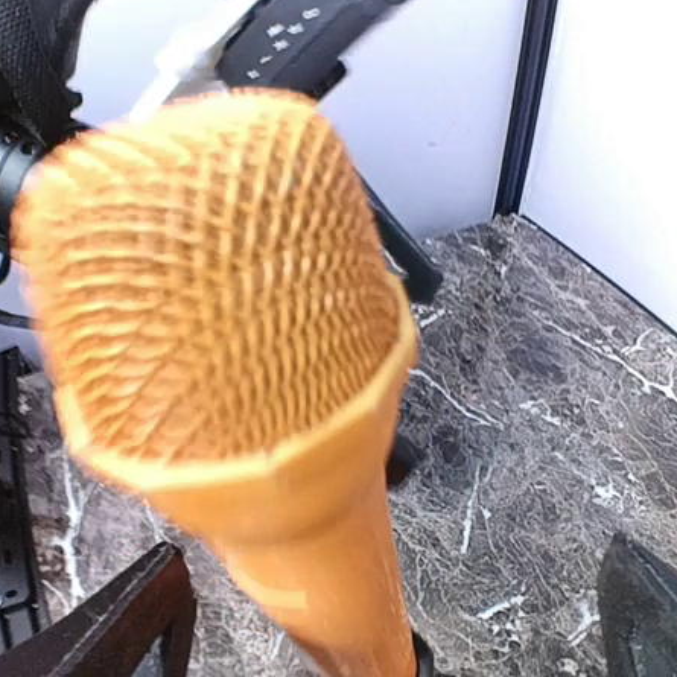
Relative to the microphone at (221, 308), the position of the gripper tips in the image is lower.
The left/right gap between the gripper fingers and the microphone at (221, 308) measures 1.7 centimetres left.
